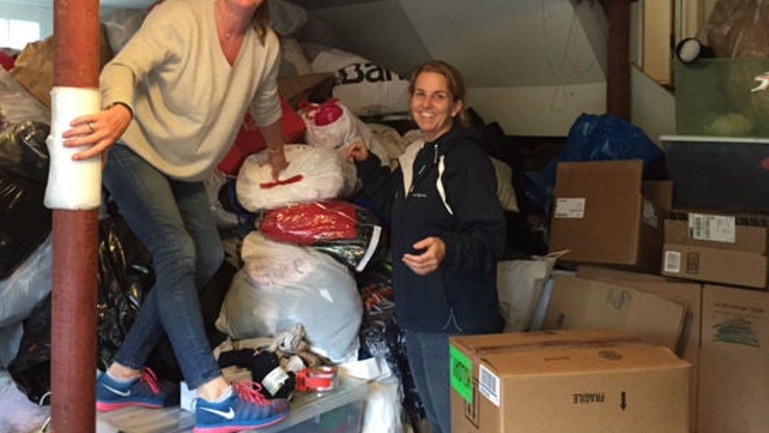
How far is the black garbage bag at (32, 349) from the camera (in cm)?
237.5
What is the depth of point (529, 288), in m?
2.711
